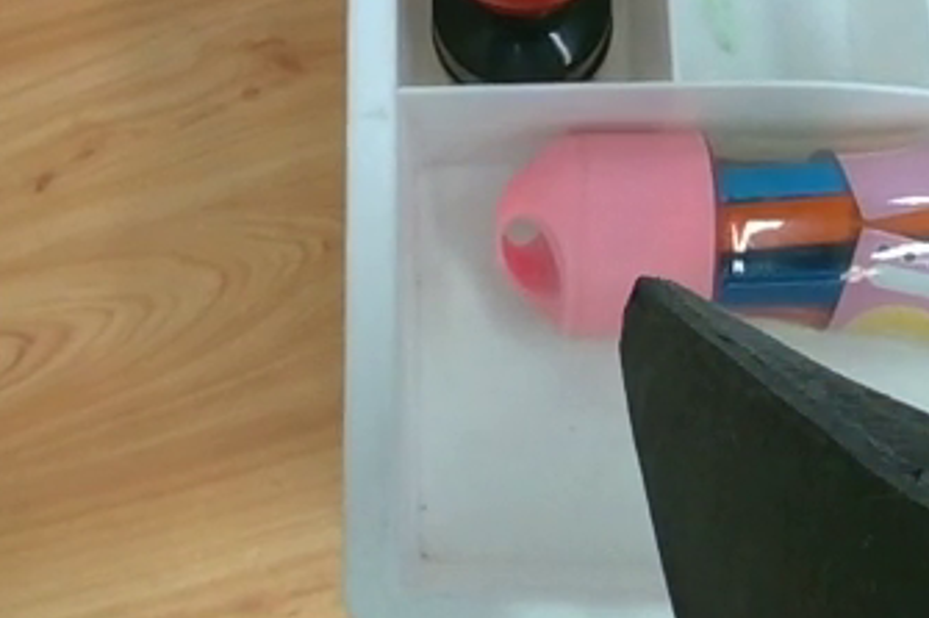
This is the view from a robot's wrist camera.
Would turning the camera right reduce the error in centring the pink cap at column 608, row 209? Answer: Yes.
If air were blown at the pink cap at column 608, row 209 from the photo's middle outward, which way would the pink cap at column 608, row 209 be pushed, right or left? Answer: Right.
